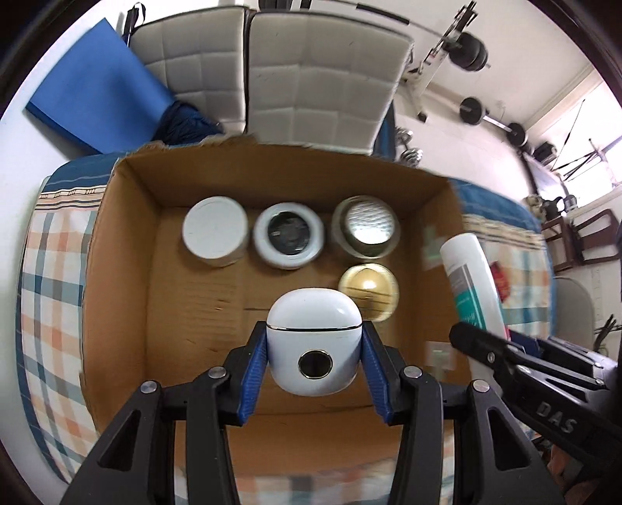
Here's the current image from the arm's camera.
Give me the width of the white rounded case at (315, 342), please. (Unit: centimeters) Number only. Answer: 4.5
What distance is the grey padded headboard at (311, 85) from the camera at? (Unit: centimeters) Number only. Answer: 48.5
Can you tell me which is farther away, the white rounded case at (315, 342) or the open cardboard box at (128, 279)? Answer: open cardboard box
